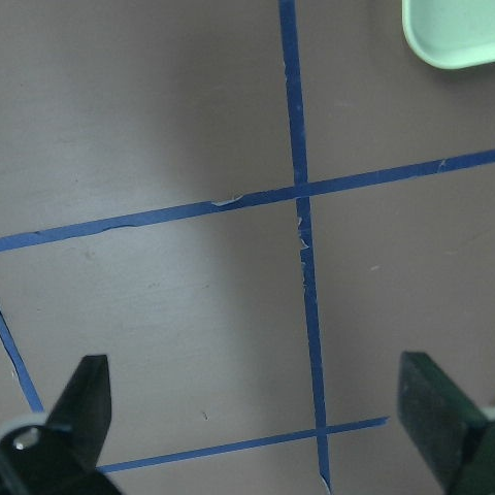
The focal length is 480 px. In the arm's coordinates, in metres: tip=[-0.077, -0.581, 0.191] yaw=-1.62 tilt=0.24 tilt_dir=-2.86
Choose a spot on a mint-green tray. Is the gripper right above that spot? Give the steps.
Mint-green tray: pixel (452, 33)
Spot straight below the gripper: (218, 185)
Error right in the picture ≈ 0.149 m
Error up in the picture ≈ 0.093 m
Picture right, in the arm's axes = (cos(yaw), sin(yaw)) = (cos(-1.62), sin(-1.62)) = (-0.049, -0.999)
Picture up, in the arm's axes = (-sin(yaw), cos(yaw)) = (0.999, -0.049)
Move = error right * picture right + error up * picture up = 0.149 * (-0.049, -0.999) + 0.093 * (0.999, -0.049) = (0.086, -0.153) m
Goal = tip + move = (-0.077, -0.581) + (0.086, -0.153) = (0.009, -0.734) m
Distance to move = sqrt(0.086^2 + (-0.153)^2) = 0.176 m
Lined up (within 0.02 m)? 0.176 >= 0.02, so no
